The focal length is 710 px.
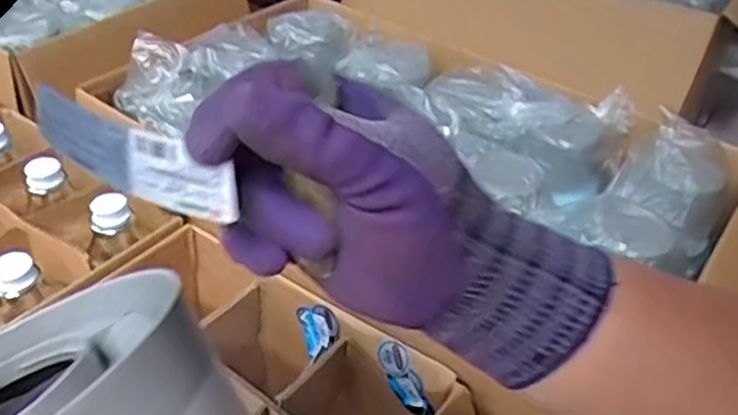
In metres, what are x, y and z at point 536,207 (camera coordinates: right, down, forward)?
(0.187, 0.001, 0.791)

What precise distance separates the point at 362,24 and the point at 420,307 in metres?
0.928

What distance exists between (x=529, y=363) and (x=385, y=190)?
10.4 centimetres

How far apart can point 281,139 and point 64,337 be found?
0.110 metres

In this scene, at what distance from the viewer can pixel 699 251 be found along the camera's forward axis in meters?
0.844

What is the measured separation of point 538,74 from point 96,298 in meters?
2.062

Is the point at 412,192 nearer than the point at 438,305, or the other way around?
the point at 412,192

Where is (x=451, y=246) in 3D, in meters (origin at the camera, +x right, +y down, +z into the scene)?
(0.031, 0.014, 0.262)

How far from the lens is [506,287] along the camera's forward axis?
27.7 cm

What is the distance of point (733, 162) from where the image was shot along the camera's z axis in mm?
865

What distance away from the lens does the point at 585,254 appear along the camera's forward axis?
299 millimetres

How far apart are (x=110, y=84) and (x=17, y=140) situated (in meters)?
0.156

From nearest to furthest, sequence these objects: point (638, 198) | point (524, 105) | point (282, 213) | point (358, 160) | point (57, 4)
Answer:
1. point (358, 160)
2. point (282, 213)
3. point (638, 198)
4. point (524, 105)
5. point (57, 4)

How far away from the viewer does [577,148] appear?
2.943 feet

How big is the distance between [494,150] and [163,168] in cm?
64.0

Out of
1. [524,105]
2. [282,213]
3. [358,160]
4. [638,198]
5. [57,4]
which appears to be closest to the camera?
[358,160]

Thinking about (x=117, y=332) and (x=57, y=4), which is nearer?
(x=117, y=332)

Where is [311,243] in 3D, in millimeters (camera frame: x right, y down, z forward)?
(-22, 14, 271)

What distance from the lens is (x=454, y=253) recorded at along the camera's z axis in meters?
0.263

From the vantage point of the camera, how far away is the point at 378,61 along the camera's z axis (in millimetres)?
1016

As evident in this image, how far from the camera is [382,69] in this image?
98.4cm

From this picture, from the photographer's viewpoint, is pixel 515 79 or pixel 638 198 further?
pixel 515 79

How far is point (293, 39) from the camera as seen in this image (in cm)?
106.4
